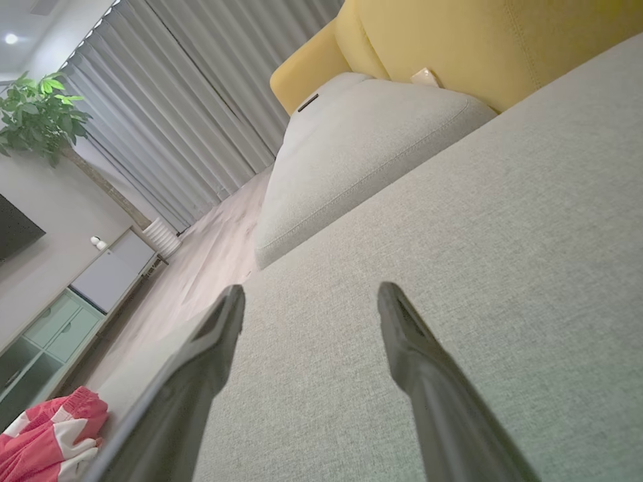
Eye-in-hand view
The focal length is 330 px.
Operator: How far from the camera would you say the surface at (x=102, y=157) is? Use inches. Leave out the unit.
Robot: 146.8
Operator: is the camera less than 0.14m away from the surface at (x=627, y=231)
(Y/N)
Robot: N
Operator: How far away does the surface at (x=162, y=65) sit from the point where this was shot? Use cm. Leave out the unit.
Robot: 345.2
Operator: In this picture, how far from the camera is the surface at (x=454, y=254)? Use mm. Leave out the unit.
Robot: 252
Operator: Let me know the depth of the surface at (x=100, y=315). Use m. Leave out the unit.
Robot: 2.280
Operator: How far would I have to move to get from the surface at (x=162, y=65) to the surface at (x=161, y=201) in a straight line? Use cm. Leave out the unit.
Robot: 152.0
